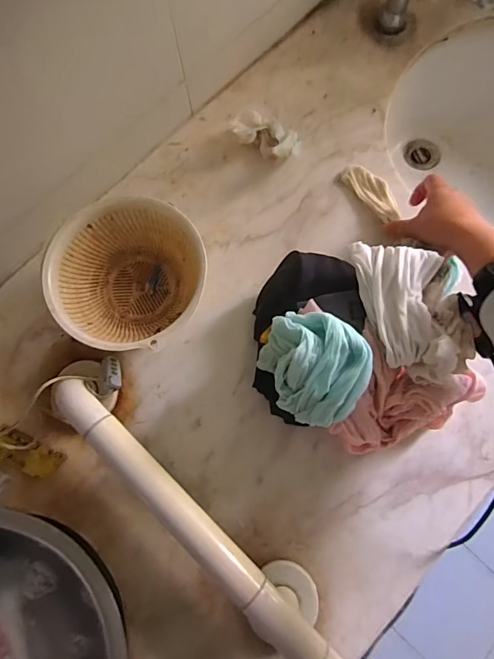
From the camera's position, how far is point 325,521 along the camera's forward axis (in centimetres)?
47.2

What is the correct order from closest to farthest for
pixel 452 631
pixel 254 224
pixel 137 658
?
pixel 137 658 → pixel 254 224 → pixel 452 631

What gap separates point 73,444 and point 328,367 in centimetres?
31.5

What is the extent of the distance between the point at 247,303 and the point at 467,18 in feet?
1.79

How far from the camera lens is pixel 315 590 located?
448 millimetres

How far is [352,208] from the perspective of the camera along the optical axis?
55.4 centimetres

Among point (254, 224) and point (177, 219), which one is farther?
point (254, 224)

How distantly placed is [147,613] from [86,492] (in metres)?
0.14

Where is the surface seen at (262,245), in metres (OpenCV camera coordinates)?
(0.020, -0.110, 0.548)

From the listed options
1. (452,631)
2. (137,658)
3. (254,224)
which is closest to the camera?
(137,658)

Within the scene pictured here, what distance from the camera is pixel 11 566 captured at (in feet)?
1.59

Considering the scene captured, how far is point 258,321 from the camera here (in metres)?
0.50

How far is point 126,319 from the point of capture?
0.51m

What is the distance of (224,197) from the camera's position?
566 mm

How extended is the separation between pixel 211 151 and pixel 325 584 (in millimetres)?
552

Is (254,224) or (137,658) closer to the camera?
(137,658)

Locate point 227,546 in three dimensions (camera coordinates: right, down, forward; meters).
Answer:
(-0.019, 0.209, 0.409)

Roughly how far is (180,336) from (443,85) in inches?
25.69

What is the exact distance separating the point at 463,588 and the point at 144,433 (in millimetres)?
1166

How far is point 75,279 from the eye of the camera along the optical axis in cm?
50.1

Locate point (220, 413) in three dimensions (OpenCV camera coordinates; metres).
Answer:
(-0.031, 0.099, 0.501)

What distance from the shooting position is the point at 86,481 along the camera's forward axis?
1.580ft
